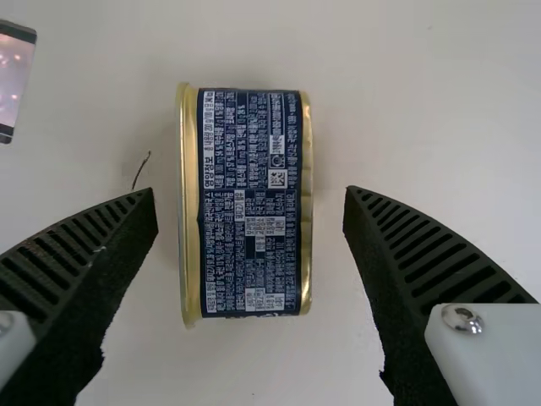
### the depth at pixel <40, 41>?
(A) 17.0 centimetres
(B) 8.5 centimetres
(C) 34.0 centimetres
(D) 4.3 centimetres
(A) 17.0 centimetres

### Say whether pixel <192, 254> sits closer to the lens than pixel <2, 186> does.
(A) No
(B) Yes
(B) Yes

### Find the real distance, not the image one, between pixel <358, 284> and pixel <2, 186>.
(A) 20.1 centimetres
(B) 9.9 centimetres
(A) 20.1 centimetres

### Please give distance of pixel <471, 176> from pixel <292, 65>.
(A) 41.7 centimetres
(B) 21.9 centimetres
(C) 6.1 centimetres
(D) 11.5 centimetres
(D) 11.5 centimetres

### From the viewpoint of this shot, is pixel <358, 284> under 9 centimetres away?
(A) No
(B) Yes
(A) No

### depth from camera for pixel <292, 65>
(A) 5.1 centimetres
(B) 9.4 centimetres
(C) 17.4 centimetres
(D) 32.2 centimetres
(C) 17.4 centimetres

